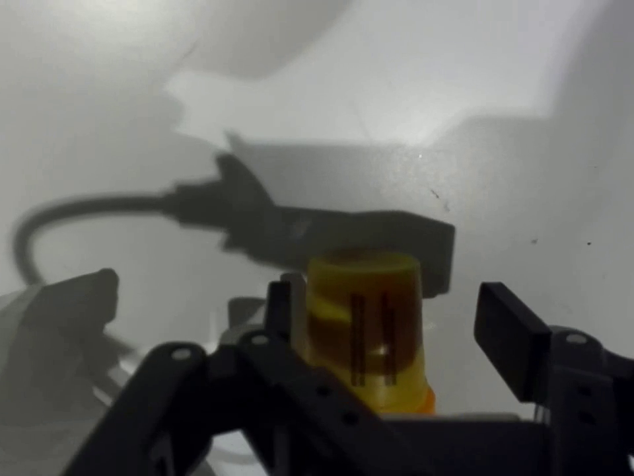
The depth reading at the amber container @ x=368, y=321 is 0.156m.
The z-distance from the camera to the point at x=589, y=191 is 0.193m.
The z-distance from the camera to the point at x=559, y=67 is 0.176m.
